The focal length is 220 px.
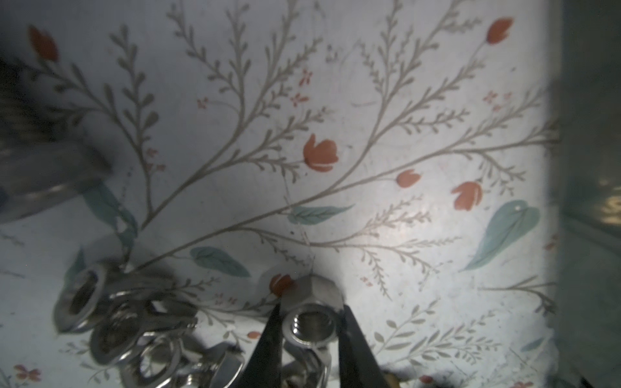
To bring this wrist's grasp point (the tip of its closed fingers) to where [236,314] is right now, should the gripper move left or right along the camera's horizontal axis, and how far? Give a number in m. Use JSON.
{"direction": "left", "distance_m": 0.031}

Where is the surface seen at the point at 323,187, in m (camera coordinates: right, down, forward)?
(0.004, -0.002, 0.075)

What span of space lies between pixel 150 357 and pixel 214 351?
2.5 centimetres

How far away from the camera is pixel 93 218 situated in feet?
0.24

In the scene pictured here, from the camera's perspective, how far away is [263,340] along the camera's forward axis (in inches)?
2.87

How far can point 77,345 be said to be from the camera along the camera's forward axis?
96 millimetres

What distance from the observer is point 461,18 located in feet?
0.19

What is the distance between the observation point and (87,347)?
3.83 inches

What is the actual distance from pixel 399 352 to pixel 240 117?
126 millimetres

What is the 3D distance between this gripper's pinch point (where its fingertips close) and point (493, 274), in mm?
82

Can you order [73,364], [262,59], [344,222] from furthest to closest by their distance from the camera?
[73,364] → [344,222] → [262,59]

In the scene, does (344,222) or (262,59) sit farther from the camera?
(344,222)

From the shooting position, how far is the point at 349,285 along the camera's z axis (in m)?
0.09

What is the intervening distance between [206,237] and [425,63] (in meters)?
0.09

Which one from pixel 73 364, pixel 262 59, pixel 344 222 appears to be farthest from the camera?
pixel 73 364

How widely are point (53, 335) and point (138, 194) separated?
0.08 metres

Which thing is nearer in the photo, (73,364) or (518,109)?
(518,109)

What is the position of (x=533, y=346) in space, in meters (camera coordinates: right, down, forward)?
(0.118, 0.075, 0.115)

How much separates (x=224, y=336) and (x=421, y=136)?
112mm

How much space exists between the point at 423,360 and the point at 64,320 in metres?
0.15

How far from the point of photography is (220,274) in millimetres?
86

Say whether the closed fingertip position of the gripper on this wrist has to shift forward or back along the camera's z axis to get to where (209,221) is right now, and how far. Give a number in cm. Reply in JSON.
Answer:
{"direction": "back", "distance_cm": 1.7}

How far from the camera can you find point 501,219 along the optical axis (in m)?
0.08

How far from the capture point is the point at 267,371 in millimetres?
62

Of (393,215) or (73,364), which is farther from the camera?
(73,364)

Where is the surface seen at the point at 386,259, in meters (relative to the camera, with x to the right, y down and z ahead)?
(0.030, 0.025, 0.088)

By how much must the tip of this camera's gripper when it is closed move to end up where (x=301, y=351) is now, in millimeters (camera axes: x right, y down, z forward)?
(-4, 16, 5)
